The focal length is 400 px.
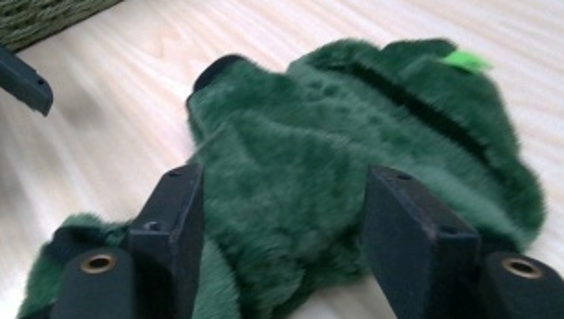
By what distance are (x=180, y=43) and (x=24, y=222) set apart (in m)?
0.161

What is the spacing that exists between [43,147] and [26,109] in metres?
0.043

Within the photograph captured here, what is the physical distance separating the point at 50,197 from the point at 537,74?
29.6cm

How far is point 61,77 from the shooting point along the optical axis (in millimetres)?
274

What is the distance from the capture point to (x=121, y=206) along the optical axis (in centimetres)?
21.0

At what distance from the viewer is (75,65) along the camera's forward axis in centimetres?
28.1

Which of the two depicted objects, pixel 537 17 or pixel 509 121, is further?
pixel 537 17

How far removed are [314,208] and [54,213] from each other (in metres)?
0.148

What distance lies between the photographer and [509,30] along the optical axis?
0.915 feet

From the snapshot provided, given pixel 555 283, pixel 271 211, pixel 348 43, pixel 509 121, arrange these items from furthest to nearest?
pixel 348 43
pixel 509 121
pixel 271 211
pixel 555 283

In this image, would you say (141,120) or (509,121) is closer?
(509,121)

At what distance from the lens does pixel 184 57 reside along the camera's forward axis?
0.278 meters

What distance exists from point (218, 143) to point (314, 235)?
0.187 ft

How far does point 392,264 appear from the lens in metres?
0.086

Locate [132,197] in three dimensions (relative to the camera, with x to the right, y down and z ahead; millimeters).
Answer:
(-82, 21, 213)

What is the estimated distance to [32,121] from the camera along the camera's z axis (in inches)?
9.85

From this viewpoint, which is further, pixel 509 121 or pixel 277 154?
pixel 509 121

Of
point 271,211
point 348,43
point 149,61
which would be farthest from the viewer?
point 149,61

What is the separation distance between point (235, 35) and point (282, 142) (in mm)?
151

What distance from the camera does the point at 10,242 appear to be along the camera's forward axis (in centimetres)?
19.9

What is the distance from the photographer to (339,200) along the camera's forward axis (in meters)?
0.159

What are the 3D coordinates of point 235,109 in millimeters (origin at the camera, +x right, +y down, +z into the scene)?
(-23, -24, 191)

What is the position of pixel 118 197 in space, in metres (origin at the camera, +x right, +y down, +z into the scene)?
(-0.091, 0.021, 0.213)
